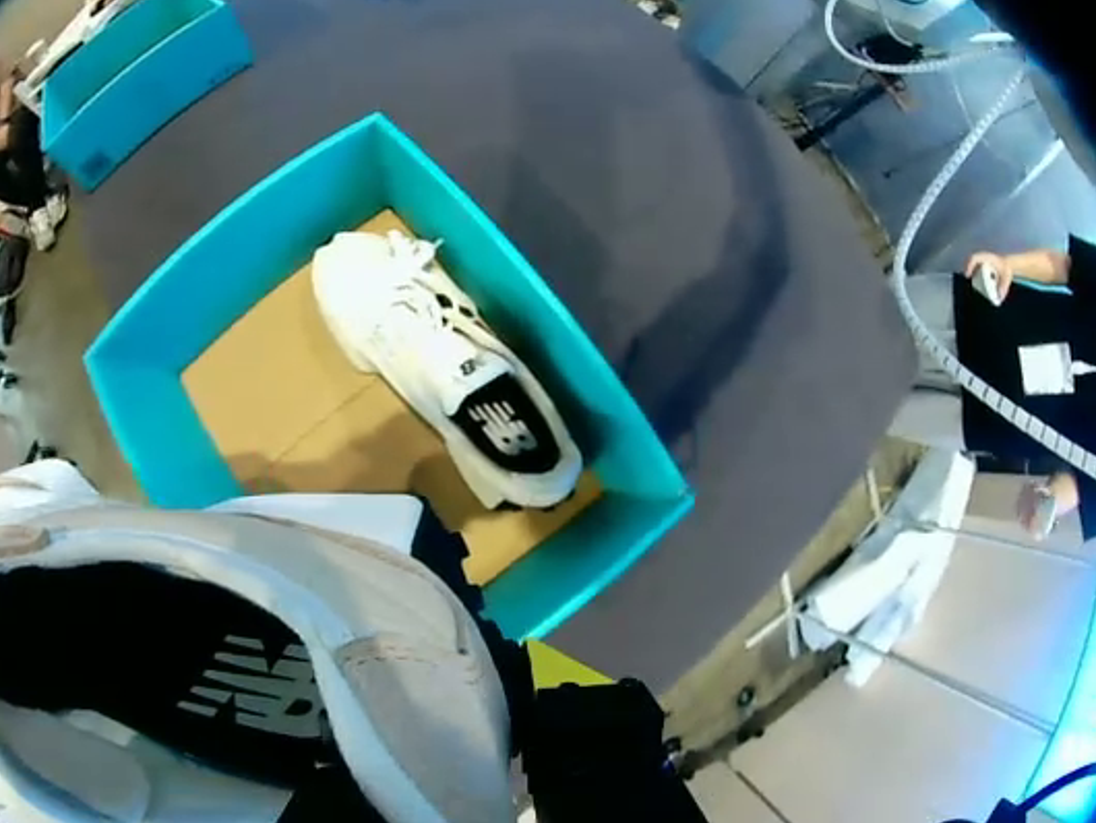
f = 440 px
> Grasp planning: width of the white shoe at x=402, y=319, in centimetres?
7.6 centimetres.
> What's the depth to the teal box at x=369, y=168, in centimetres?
29.6 centimetres.
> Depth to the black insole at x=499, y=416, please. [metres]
0.351 metres.
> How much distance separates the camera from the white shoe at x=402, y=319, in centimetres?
29.1 centimetres.
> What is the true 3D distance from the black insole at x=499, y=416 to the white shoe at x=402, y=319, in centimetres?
11.1 centimetres.
